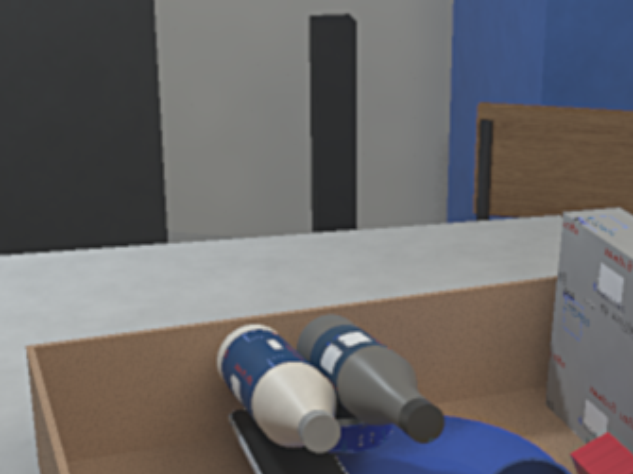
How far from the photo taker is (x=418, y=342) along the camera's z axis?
1265 mm

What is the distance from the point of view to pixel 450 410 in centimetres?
128.0

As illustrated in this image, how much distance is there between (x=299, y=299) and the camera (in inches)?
61.30

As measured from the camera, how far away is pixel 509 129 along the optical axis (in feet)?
8.588

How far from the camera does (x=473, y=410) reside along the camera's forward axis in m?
1.279

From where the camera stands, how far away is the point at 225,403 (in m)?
1.223
